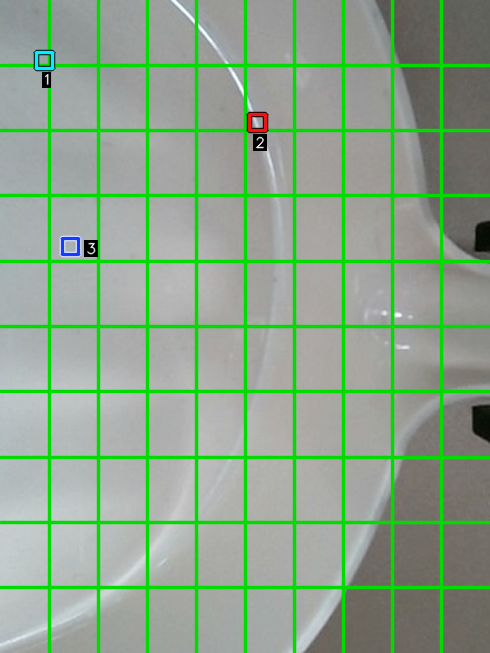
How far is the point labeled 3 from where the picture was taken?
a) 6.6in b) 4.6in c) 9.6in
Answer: a
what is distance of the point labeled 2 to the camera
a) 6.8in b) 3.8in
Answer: a
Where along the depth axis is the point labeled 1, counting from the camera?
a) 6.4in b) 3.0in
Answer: a
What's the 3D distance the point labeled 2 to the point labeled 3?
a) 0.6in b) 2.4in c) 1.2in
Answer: b
